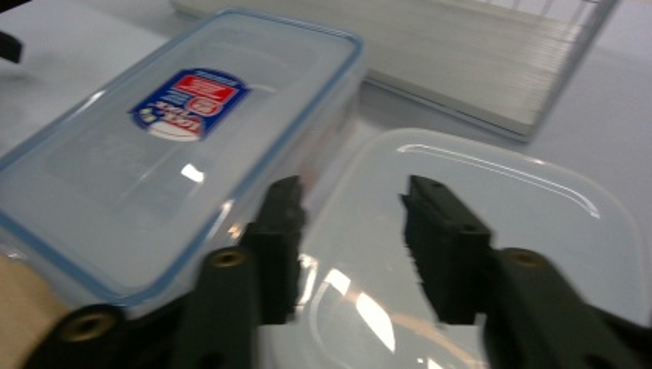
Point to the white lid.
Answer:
[494, 223]

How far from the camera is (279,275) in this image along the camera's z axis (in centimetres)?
7.5

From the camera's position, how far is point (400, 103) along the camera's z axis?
26.9 centimetres

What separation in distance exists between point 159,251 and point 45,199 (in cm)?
6.4

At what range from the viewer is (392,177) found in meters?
0.23

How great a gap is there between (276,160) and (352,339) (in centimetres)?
9.7

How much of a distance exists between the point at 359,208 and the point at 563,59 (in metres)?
0.21

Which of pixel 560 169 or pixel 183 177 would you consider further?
pixel 560 169

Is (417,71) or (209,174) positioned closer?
(209,174)

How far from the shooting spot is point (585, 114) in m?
0.25

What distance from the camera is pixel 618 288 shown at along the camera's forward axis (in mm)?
173

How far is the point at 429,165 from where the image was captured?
0.23 meters

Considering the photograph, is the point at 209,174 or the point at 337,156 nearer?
the point at 209,174

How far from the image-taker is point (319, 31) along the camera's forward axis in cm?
21.5

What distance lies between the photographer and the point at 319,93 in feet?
0.59

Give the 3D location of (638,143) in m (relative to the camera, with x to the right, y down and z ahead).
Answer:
(0.216, -0.028, 0.229)

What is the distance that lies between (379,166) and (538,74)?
0.15 metres

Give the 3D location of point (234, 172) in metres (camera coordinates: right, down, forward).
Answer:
(-0.041, -0.005, 0.152)
